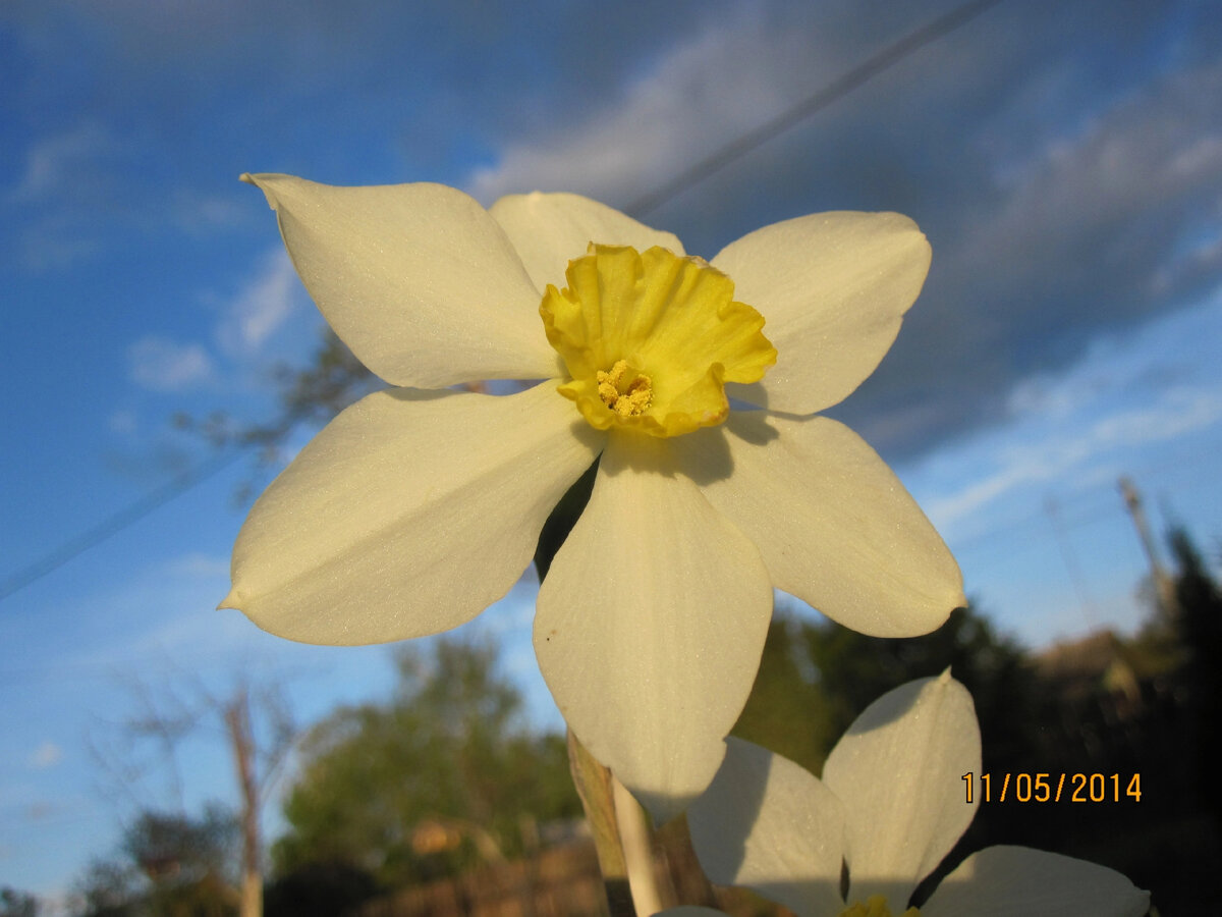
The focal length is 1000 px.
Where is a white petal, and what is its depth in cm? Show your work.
Position in the image: (652, 625)
Edge pixels: (644, 438), (659, 823)
Span in the image = √((659 − 644)² + (823 − 438)²) = 385 px
Physical span ≈ 4.2 cm
Distance = focal length × physical span ÷ span in the image = 1000 × 4.2 ÷ 385 = 10.9 cm
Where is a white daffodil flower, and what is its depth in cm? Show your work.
Position in the image: (619, 408)
Edge pixels: (350, 408), (937, 536)
Span in the image = √((937 − 350)² + (536 − 408)²) = 601 px
Physical span ≈ 7.3 cm
Distance = focal length × physical span ÷ span in the image = 1000 × 7.3 ÷ 601 = 12.1 cm
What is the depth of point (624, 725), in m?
0.103
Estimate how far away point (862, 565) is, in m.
0.118
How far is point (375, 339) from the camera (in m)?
0.118
